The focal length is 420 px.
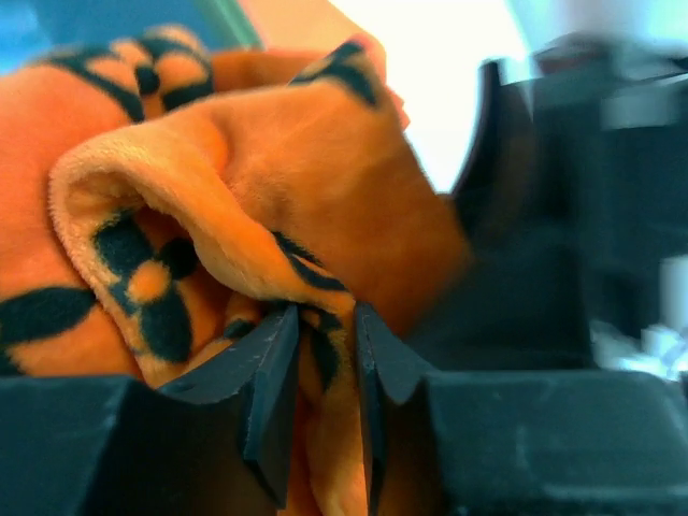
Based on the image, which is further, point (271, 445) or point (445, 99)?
point (445, 99)

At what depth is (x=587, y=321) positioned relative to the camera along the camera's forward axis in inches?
4.70

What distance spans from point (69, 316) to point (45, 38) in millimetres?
220

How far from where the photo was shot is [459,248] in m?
0.153

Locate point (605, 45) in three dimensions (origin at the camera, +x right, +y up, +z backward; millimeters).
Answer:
(65, 53, -104)

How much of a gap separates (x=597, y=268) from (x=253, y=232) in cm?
9.2

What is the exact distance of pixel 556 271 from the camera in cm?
11.8

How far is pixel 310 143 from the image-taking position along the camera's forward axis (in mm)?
127

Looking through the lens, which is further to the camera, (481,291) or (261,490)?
(481,291)

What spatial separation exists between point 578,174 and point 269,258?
0.080 metres

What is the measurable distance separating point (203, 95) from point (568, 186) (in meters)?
0.118

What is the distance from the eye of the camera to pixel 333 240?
0.453 ft

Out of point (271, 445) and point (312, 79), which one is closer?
point (271, 445)

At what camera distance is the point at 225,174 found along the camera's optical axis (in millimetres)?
123

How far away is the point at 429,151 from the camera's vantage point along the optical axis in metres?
0.432

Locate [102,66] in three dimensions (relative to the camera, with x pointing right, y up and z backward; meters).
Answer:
(-0.070, 0.055, -0.119)

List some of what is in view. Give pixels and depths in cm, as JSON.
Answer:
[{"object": "orange cloth", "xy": [216, 161], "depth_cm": 12.0}]

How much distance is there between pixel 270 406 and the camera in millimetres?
91
